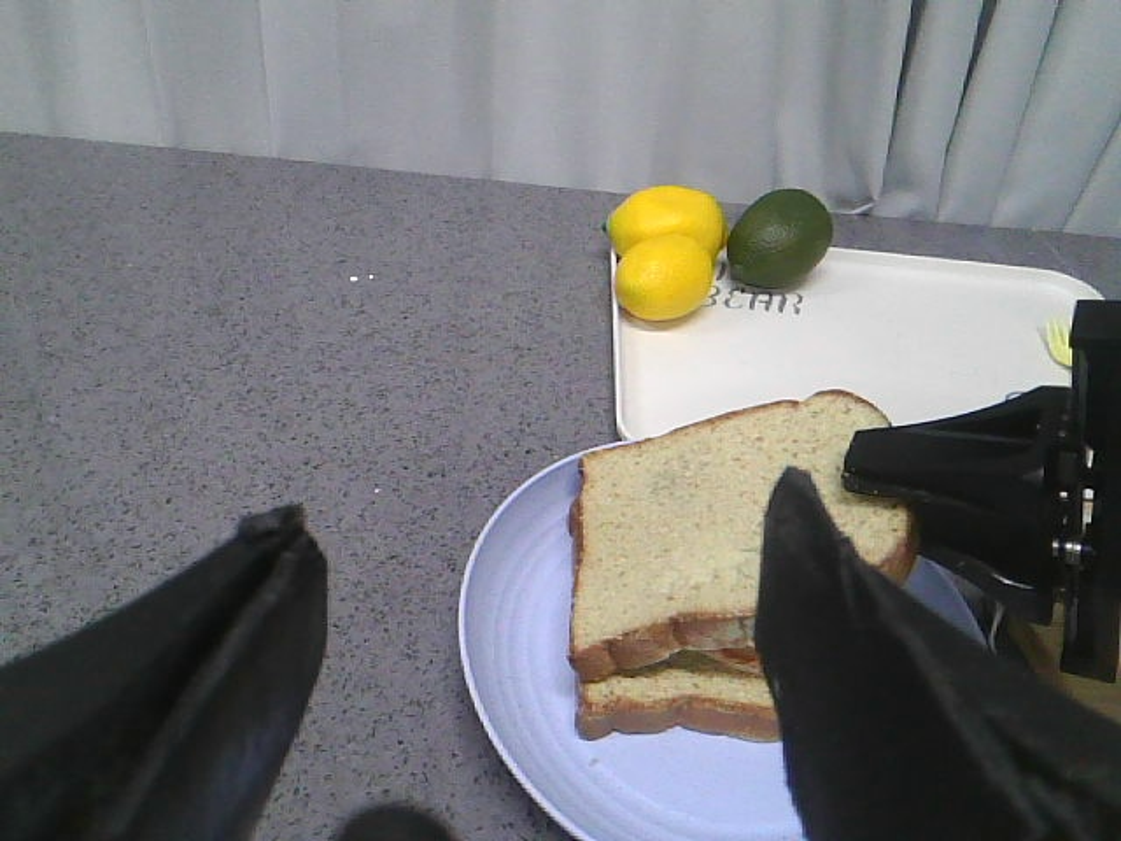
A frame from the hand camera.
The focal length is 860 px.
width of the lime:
2.8 inches.
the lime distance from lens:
23.8 inches.
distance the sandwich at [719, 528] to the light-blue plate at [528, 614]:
3.7 inches.
